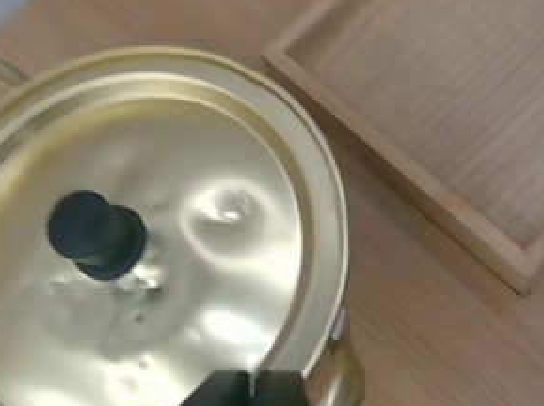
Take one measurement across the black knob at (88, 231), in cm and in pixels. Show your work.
Physical size ~ 3.3 cm
Opposite edges: (51, 213), (140, 258)
Size in the image = sqrt((140 - 51)**2 + (258 - 213)**2) = 100 px
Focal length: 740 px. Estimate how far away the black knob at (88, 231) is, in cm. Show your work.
Depth = focal length * physical size / size in the image = 740 * 3.3 / 100 = 24.4 cm
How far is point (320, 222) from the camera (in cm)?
25.3
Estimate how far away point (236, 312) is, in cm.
24.6
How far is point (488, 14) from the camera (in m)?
0.347
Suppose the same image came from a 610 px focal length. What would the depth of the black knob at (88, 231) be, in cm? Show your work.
Depth = focal length * physical size / size in the image = 610 * 3.3 / 100 = 20.1 cm
